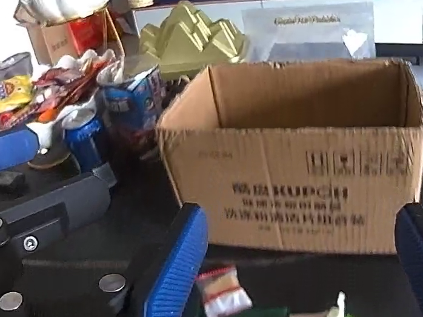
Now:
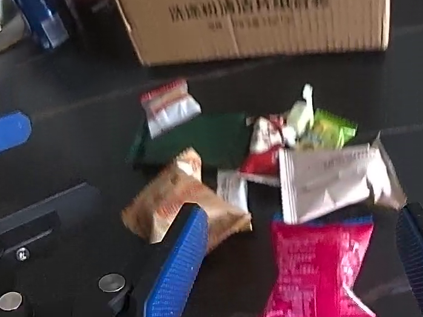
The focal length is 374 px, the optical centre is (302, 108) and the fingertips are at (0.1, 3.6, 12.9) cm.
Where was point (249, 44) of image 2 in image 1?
[292, 243]
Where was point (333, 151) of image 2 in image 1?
out of view
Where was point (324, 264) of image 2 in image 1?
out of view
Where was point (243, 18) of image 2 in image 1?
[290, 226]
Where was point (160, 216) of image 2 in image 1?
out of view
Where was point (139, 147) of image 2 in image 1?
out of view
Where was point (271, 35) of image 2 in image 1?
[312, 240]
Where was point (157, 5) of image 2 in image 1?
[214, 204]
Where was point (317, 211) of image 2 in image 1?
out of view
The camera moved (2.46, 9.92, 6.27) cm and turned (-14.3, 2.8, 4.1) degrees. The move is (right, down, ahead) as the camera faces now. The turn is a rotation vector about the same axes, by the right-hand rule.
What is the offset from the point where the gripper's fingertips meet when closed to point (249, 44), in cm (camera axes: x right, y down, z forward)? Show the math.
In image 1: (292, 243)
Lens distortion: too large to triangulate
Estimated depth ≈ 31.9 cm
Right of the camera = (x - centre x) * depth / focal length = (249 - 302) * 31.9 / 374 = -4.5 cm
Down from the camera = (y - centre y) * depth / focal length = (44 - 108) * 31.9 / 374 = -5.5 cm
From the fingertips = (right, down, depth) - fingertips = (-4.5, -5.5, 31.9) - (0.1, 3.6, 12.9) = (-4.6, -9.1, 19.0) cm
Would closing now pinch that exact spot? no
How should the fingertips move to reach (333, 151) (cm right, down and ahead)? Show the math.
In image 1: out of view, so can't triangulate
Estimated depth ≈ 22.3 cm
Right of the camera = (x - centre x) * depth / focal length = (333 - 302) * 22.3 / 374 = 1.8 cm
Down from the camera = (y - centre y) * depth / focal length = (151 - 108) * 22.3 / 374 = 2.6 cm
From the fingertips = (right, down, depth) - fingertips = (1.8, 2.6, 22.3) - (0.1, 3.6, 12.9) = (1.7, -1.0, 9.4) cm
Would closing now pinch that exact spot? no
